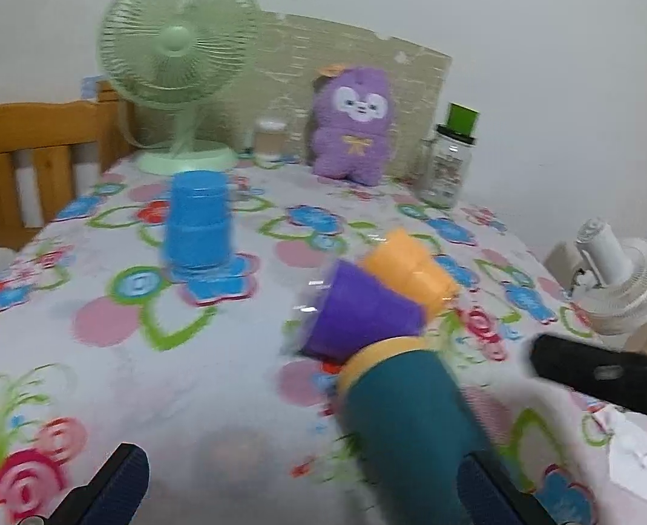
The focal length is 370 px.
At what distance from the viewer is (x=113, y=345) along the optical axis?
8.92 inches

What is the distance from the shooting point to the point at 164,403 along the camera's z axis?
0.198 metres

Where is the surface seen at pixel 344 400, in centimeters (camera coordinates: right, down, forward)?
(1.3, 7.7, 19.9)

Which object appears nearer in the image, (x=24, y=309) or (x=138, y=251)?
(x=24, y=309)

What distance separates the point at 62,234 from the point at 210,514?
1.122ft

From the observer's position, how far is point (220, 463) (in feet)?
0.566

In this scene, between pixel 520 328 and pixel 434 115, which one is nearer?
pixel 520 328

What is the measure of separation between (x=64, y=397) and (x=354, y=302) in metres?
0.195

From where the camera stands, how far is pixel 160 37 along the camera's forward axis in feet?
1.248

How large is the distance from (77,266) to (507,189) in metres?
0.835

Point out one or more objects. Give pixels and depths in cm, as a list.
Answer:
- teal cup (409, 445): 15.7 cm
- printed cloth (188, 403): 20.2 cm
- fuzzy purple plush (354, 127): 59.8 cm

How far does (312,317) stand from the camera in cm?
22.7

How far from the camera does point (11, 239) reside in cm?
65.7

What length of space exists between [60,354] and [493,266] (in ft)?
1.649

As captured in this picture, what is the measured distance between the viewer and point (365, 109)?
0.598m

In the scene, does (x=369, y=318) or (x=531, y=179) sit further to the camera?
(x=531, y=179)

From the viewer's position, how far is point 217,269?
0.328m

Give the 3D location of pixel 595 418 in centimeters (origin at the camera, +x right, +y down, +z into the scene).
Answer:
(26.3, 12.9, 26.1)
